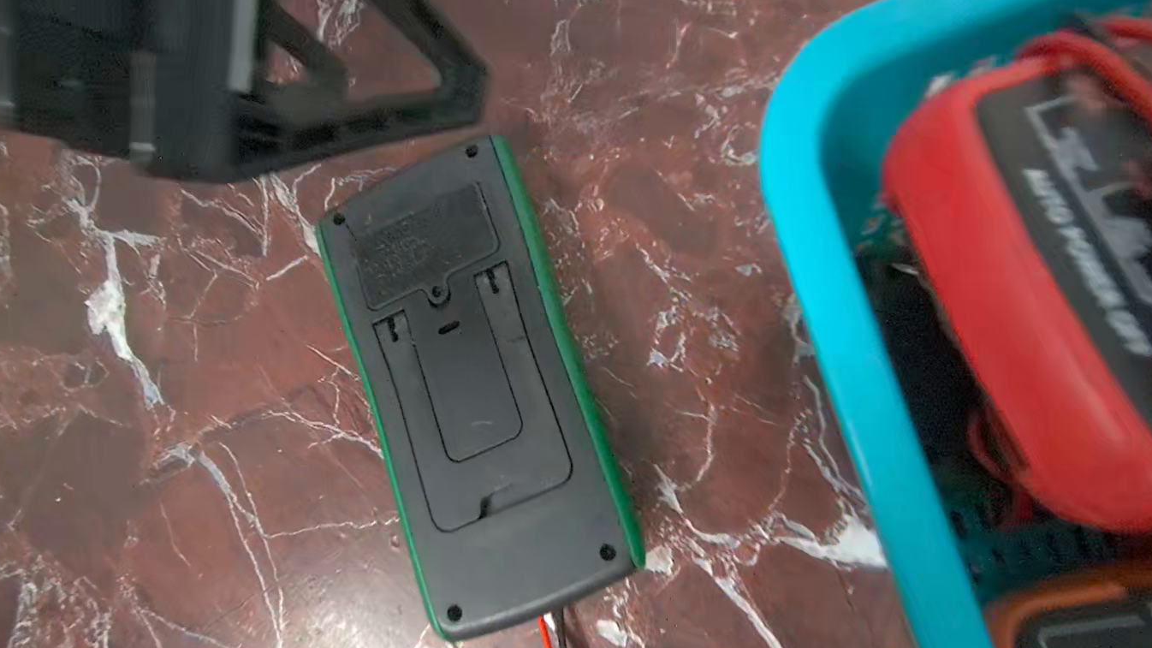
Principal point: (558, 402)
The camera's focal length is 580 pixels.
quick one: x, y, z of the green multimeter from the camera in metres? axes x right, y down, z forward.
(-0.014, 0.035, 0.199)
